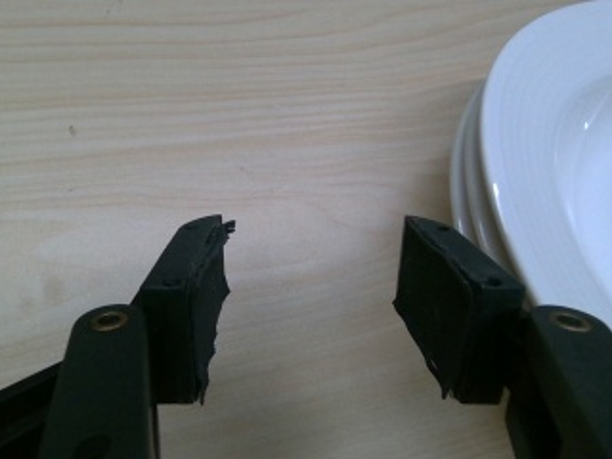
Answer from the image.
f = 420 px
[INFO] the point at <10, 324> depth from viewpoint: 12.5 cm.
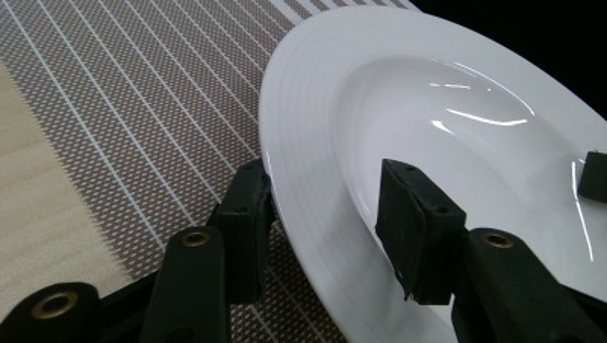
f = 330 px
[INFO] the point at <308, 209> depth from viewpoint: 8.9 cm.
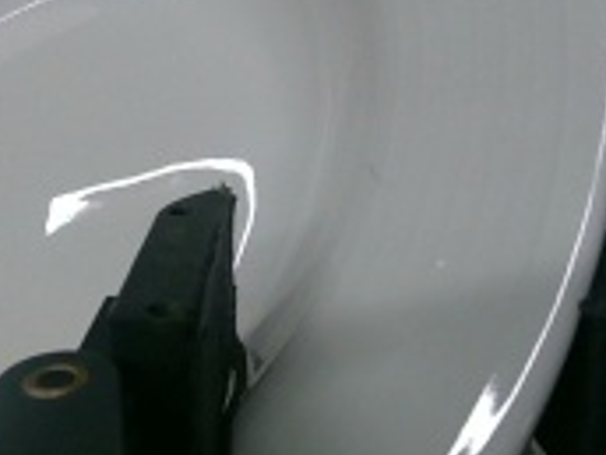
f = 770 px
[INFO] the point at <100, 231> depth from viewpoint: 14.1 cm.
